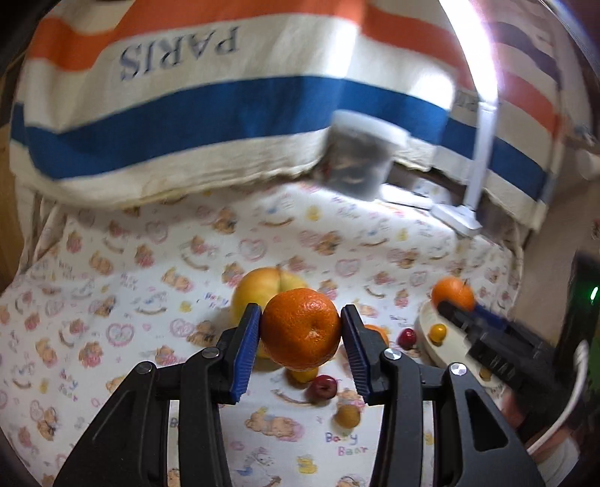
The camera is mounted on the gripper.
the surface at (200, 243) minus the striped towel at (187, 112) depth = 10.4 centimetres.
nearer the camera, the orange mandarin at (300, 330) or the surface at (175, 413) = The orange mandarin at (300, 330).
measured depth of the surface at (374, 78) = 26.0 centimetres.
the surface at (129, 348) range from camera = 17.0 centimetres.
